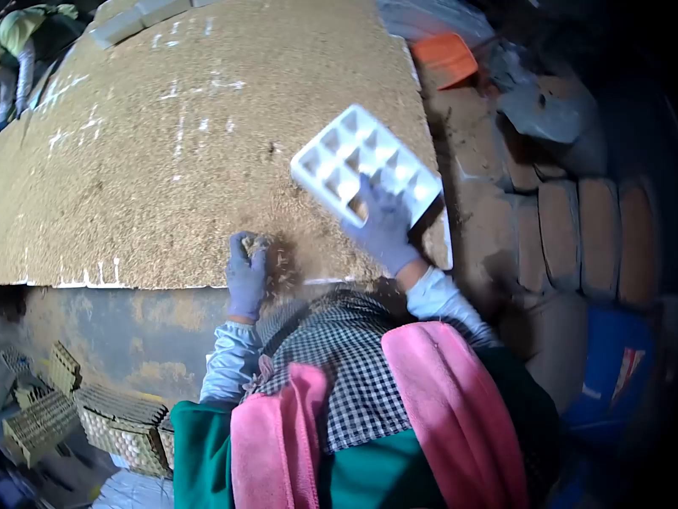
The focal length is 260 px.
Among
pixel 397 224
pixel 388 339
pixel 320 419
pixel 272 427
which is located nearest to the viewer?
pixel 272 427

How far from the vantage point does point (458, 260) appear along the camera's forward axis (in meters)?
1.54

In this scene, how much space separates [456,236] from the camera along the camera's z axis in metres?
1.57

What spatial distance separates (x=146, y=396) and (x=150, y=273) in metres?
1.32

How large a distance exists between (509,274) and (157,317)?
217.8 cm

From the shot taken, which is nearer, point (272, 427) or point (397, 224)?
point (272, 427)

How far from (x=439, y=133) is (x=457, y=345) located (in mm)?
1539

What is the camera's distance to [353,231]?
44.9 cm

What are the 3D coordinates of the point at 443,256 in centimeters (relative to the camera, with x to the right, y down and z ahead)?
(25.2, 0.5, 59.0)

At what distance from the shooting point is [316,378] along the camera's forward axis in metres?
0.24

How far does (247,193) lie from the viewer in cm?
50.1

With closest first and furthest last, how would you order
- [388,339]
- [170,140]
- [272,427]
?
[272,427] → [388,339] → [170,140]

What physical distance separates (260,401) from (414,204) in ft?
1.40

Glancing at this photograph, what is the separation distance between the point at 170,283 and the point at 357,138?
0.50 metres

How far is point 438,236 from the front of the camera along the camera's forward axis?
1.945 ft

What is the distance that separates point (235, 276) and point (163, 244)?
0.23 m

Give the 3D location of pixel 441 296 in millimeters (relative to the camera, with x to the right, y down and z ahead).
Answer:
(160, 65, 380)

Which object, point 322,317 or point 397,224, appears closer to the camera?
point 397,224

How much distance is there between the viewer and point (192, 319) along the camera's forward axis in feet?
4.22

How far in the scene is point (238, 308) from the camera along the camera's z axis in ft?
1.29

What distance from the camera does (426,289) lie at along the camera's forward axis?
0.39 meters

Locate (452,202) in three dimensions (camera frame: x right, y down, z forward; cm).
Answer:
(74.4, -33.3, 156.0)

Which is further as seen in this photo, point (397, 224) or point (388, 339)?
point (397, 224)
